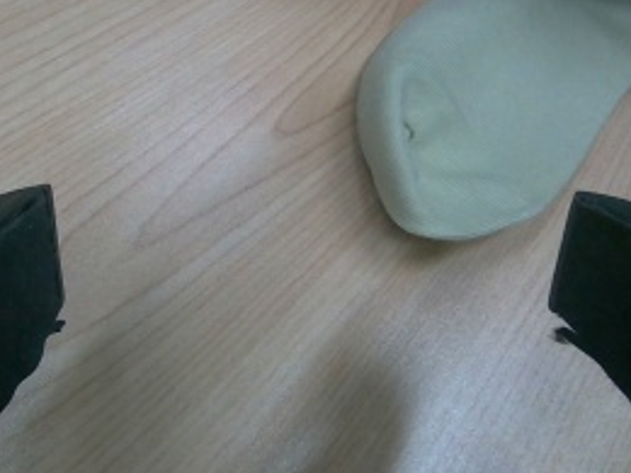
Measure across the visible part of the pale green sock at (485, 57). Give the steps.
True span ≈ 7.2 cm
Opposite edges: (429, 3), (584, 153)
Span in pixels = √((584 − 429)² + (153 − 3)²) = 216 px
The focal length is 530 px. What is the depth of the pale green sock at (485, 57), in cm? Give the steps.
Depth = focal length × true span ÷ span in pixels = 530 × 7.2 ÷ 216 = 17.7 cm
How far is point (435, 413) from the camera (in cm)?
11.4
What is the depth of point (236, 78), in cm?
15.5
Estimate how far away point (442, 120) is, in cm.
15.9
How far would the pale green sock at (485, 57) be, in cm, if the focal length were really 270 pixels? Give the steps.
Depth = focal length × true span ÷ span in pixels = 270 × 7.2 ÷ 216 = 9.0 cm
